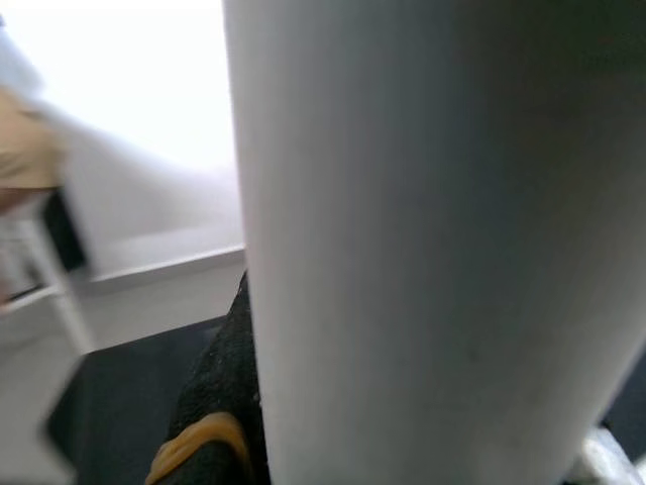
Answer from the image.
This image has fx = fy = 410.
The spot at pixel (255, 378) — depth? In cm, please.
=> 6.9 centimeters.
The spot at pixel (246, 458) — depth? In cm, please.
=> 6.2 centimeters.
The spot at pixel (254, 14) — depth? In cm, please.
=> 4.7 centimeters.
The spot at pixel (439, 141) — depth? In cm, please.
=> 4.4 centimeters.
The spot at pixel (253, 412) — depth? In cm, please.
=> 6.7 centimeters.
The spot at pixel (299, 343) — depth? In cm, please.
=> 6.2 centimeters.
